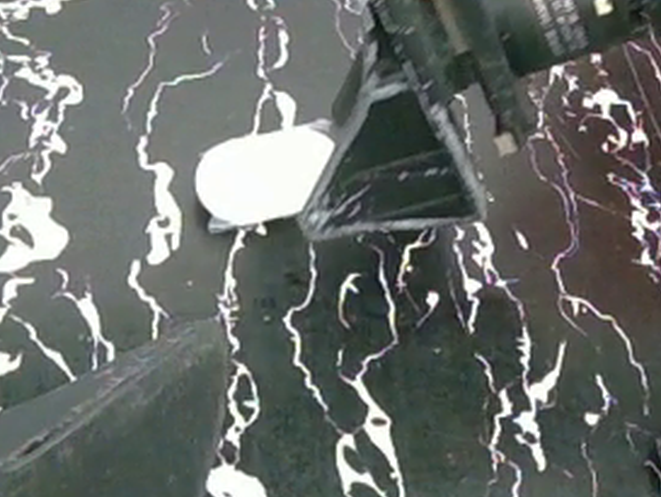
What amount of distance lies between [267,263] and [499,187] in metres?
0.13

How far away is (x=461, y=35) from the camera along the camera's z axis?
1.129 feet

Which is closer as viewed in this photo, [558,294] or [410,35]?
[410,35]

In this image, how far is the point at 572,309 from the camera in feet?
1.46

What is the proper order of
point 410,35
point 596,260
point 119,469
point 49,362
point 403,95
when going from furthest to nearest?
point 596,260
point 49,362
point 403,95
point 410,35
point 119,469

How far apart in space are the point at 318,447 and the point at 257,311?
0.216ft

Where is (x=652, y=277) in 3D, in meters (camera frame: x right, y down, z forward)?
(0.163, 0.015, 0.461)

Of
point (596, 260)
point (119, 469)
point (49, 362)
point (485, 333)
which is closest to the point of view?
point (119, 469)

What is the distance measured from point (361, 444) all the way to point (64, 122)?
201mm

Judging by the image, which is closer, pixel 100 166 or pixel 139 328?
pixel 139 328

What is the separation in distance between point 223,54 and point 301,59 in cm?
3.9

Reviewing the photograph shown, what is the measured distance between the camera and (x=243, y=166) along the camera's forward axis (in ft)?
1.42

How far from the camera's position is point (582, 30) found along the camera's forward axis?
338mm

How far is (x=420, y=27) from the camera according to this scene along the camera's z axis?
315mm

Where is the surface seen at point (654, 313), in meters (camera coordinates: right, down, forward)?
(0.160, 0.033, 0.450)

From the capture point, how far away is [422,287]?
0.44 metres

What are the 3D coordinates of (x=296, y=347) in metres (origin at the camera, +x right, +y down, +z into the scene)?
(-0.013, 0.042, 0.415)

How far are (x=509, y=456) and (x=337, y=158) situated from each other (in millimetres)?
149

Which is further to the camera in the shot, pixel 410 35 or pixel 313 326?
pixel 313 326

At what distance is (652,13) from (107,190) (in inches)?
9.79

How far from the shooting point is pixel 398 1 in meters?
0.31

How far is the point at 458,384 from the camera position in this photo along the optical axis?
416 mm

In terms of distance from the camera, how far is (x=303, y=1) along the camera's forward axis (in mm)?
520
